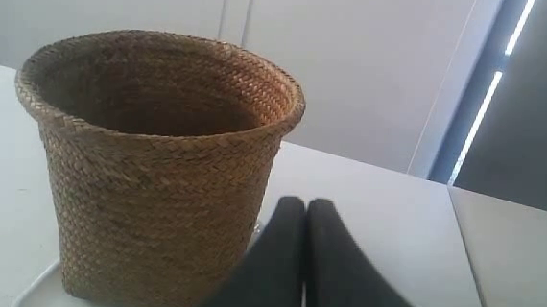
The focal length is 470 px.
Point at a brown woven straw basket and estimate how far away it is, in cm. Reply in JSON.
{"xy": [163, 127], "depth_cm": 61.8}
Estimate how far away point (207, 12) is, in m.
1.232
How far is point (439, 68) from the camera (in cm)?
122.5
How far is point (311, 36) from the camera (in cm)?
122.2
